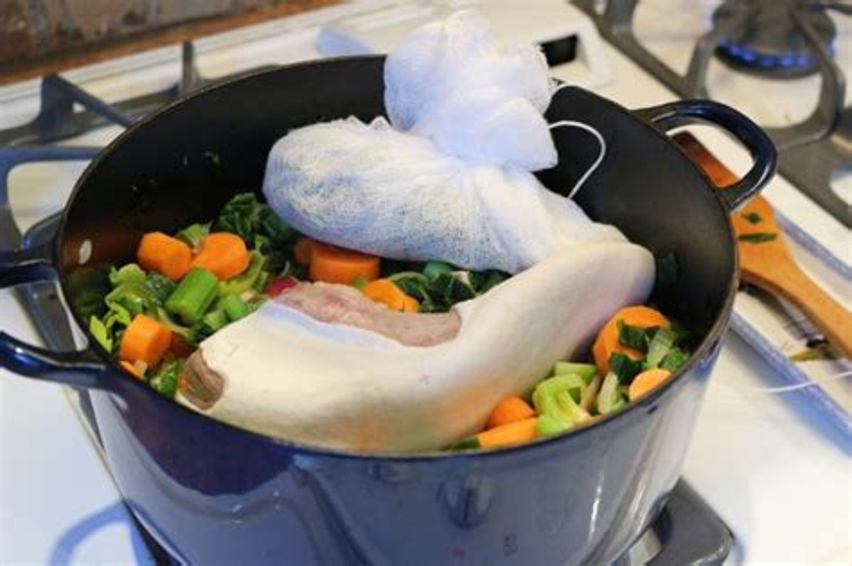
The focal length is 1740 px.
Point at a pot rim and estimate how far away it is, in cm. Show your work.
Pixel: (425, 455)
Edges: (53, 250), (710, 358)
Span in pixels = sqrt((710 - 53)^2 + (358 - 250)^2) = 666 px
Actual span ≈ 24.8 cm
Distance = focal length * actual span / span in pixels = 1740 * 24.8 / 666 = 64.8 cm
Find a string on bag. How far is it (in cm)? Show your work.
Pixel: (588, 130)
Edges: (567, 83), (588, 176)
Span in pixels = sqrt((588 - 567)^2 + (176 - 83)^2) = 95 px
Actual span ≈ 4.5 cm
Distance = focal length * actual span / span in pixels = 1740 * 4.5 / 95 = 82.4 cm
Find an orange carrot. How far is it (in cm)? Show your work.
Pixel: (612, 333)
Edges: (595, 358), (653, 309)
Span in pixels = sqrt((653 - 595)^2 + (358 - 309)^2) = 76 px
Actual span ≈ 3.2 cm
Distance = focal length * actual span / span in pixels = 1740 * 3.2 / 76 = 73.3 cm
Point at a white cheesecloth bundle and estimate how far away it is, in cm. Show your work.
Pixel: (437, 159)
Edges: (265, 187), (599, 137)
Span in pixels = sqrt((599 - 265)^2 + (187 - 137)^2) = 338 px
Actual span ≈ 14.8 cm
Distance = focal length * actual span / span in pixels = 1740 * 14.8 / 338 = 76.2 cm
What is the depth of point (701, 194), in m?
0.74
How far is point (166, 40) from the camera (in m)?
1.05
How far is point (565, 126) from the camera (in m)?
0.81
